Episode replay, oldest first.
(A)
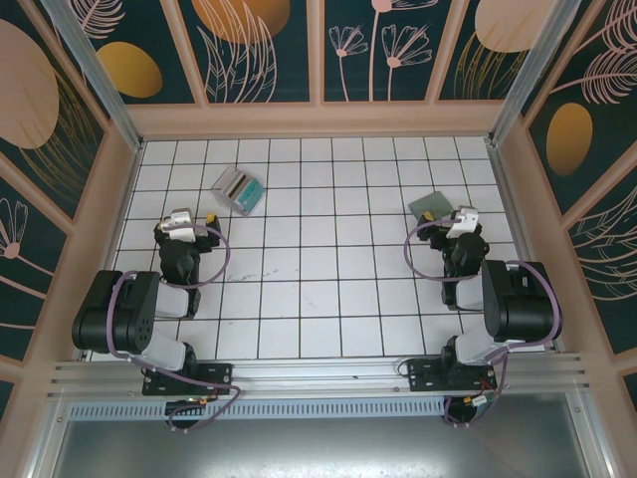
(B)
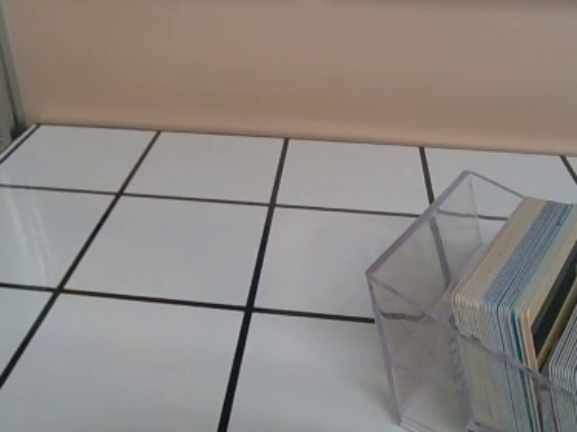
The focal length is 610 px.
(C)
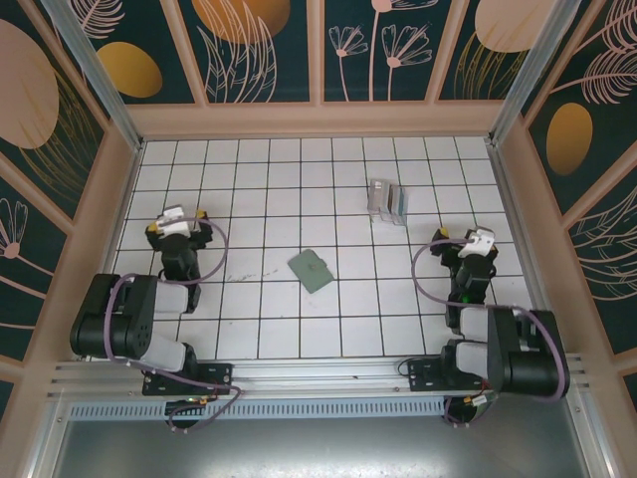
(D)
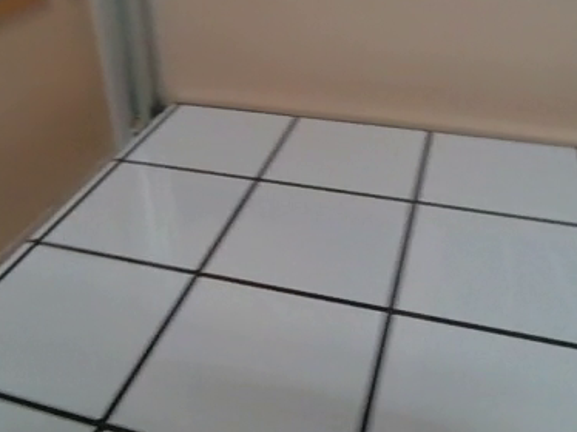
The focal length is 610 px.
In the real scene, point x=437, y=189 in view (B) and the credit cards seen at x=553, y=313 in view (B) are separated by 20.4 cm, point to point.
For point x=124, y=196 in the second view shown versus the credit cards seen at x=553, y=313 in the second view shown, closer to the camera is the credit cards seen at x=553, y=313 in the second view shown.
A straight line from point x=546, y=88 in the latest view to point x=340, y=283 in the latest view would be 24.8 cm long.
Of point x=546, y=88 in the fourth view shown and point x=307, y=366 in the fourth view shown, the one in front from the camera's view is point x=307, y=366 in the fourth view shown.
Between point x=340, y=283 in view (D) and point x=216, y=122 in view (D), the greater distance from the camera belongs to point x=216, y=122 in view (D).
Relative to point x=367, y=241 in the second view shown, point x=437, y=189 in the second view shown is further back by 5.3 cm.
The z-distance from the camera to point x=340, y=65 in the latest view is 48.6 cm.
